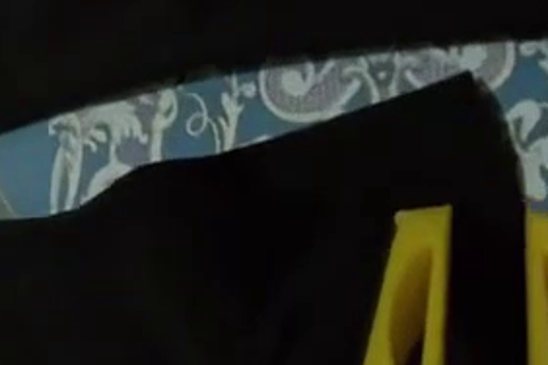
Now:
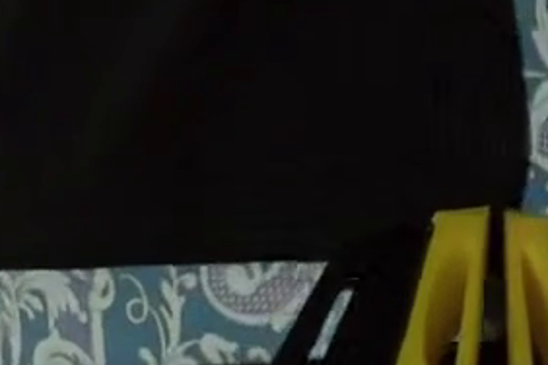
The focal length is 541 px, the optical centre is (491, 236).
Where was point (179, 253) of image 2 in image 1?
[242, 63]
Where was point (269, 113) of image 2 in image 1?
out of view
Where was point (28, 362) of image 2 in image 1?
[84, 193]
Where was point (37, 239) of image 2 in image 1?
[106, 79]
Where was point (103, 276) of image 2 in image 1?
[168, 96]
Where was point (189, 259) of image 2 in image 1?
[247, 70]
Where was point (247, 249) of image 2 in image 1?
[304, 51]
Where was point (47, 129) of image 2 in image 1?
out of view
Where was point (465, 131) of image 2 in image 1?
out of view
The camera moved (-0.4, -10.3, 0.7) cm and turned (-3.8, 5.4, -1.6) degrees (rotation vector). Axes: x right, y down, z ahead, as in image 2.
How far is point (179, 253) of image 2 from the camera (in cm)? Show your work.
Match in image 1: (242, 63)
Lens distortion: too large to triangulate
Depth ~ 20.0 cm
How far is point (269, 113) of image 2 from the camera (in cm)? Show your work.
Match in image 1: out of view, so can't triangulate
Depth ~ 19.7 cm
